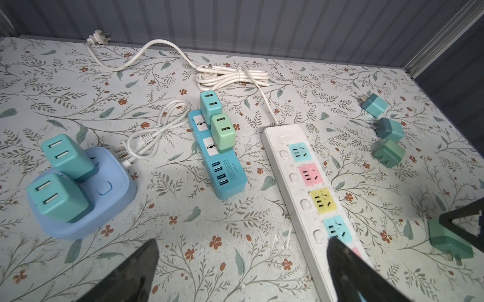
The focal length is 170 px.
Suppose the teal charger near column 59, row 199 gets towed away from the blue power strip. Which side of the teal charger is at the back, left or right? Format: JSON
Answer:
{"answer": "right"}
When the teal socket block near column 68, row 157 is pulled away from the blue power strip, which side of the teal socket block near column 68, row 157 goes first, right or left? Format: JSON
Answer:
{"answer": "left"}
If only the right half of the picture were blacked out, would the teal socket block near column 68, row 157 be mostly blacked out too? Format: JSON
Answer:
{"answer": "no"}
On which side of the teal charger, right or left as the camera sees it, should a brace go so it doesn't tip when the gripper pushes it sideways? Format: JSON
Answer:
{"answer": "left"}
